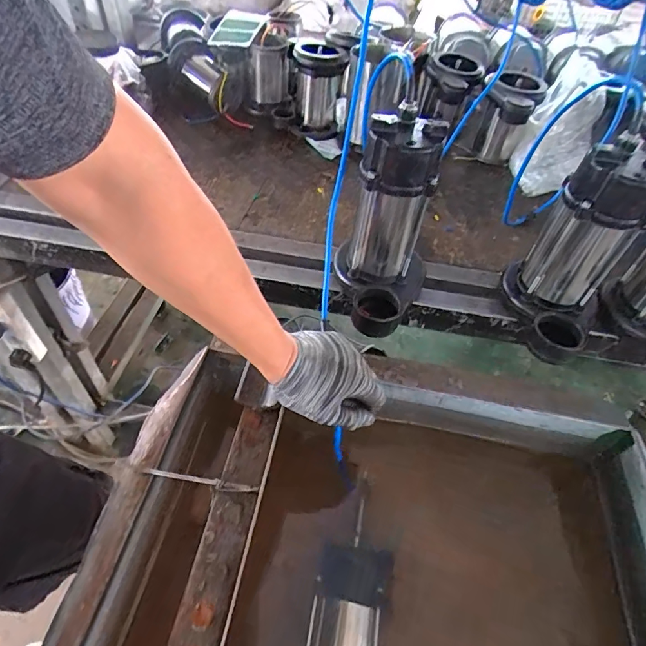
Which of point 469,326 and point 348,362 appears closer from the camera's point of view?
point 348,362

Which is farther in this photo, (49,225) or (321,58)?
(321,58)

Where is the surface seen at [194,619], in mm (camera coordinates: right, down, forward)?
(-112, 259, 384)

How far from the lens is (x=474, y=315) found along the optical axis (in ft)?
2.161

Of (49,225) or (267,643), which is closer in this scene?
(267,643)

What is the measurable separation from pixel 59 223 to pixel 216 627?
647 mm

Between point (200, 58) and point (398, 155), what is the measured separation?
2.514 ft

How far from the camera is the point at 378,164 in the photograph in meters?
0.512

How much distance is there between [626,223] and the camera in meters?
0.506

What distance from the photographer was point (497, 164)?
0.988 meters

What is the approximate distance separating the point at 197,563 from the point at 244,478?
3.42 inches

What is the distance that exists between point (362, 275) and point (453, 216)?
28.4cm

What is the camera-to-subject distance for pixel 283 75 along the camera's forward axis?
1012 mm

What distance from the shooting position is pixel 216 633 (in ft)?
1.252

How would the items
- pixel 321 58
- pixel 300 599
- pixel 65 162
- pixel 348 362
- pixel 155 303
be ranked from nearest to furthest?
pixel 65 162, pixel 348 362, pixel 300 599, pixel 321 58, pixel 155 303

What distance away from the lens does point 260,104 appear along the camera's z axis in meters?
1.011

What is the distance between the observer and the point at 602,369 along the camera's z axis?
1.658 m

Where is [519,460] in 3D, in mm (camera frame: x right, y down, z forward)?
(283, 197, 628)

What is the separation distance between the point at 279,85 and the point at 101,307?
1094 millimetres

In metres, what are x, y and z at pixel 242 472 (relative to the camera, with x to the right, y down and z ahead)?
(-0.087, 0.159, 0.468)

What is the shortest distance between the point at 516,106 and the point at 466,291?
1.344 feet

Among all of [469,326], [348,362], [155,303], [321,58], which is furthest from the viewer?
[155,303]

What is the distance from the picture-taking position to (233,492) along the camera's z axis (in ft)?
1.487
